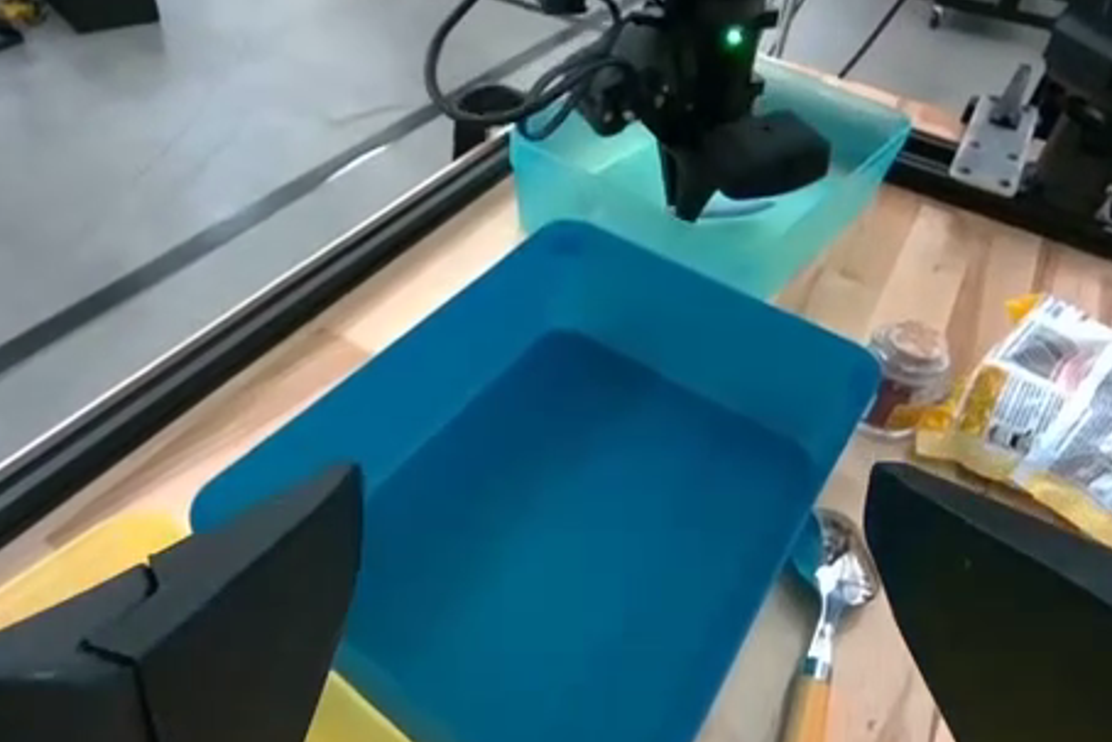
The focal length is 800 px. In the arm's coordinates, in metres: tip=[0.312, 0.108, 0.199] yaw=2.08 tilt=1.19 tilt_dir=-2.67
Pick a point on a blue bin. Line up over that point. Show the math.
Blue bin: at (596, 429)
Spot straight below the gripper: below the picture
Offset right in the picture: about 0.031 m
Offset up in the picture: about 0.212 m
Picture right, in the arm's axes = (cos(yaw), sin(yaw)) = (cos(2.08), sin(2.08)) = (-0.487, 0.873)
Picture up, in the arm's axes = (-sin(yaw), cos(yaw)) = (-0.873, -0.487)
Move = offset right * picture right + offset up * picture up = 0.031 * (-0.487, 0.873) + 0.212 * (-0.873, -0.487) = (-0.200, -0.076) m
Goal = tip + move = (0.312, 0.108) + (-0.200, -0.076) = (0.112, 0.032) m
Length of the move = sqrt((-0.200)^2 + (-0.076)^2) = 0.214 m
Lined up before the move (within 0.02 m)? 0.214 >= 0.02, so no
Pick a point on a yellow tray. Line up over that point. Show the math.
Yellow tray: at (116, 547)
Spot straight below the gripper: below the picture
Offset right in the picture: about -0.147 m
Offset up in the picture: about 0.088 m
Picture right, in the arm's axes = (cos(yaw), sin(yaw)) = (cos(2.08), sin(2.08)) = (-0.487, 0.873)
Picture up, in the arm's axes = (-sin(yaw), cos(yaw)) = (-0.873, -0.487)
Move = offset right * picture right + offset up * picture up = -0.147 * (-0.487, 0.873) + 0.088 * (-0.873, -0.487) = (-0.005, -0.171) m
Goal = tip + move = (0.312, 0.108) + (-0.005, -0.171) = (0.307, -0.063) m
Length of the move = sqrt((-0.005)^2 + (-0.171)^2) = 0.171 m
Lined up before the move (within 0.02 m)? 0.171 >= 0.02, so no
